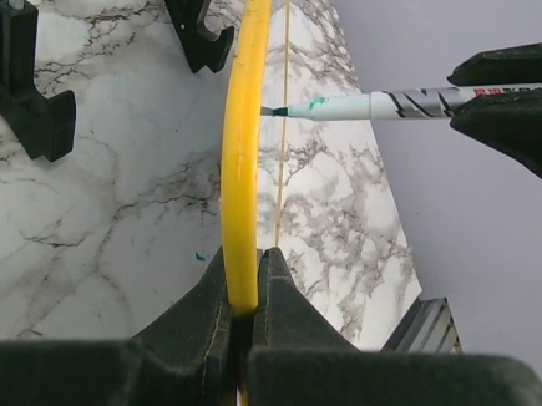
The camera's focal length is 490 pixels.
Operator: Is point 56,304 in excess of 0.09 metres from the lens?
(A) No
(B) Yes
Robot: B
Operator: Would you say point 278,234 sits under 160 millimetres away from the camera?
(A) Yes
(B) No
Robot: B
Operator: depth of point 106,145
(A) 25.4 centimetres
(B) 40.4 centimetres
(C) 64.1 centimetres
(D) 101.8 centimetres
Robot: A
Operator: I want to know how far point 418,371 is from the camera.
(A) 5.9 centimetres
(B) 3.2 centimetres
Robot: B
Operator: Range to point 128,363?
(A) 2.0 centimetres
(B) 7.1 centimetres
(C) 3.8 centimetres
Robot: C
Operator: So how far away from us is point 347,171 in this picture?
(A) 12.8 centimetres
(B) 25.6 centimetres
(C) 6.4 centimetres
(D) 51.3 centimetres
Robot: D
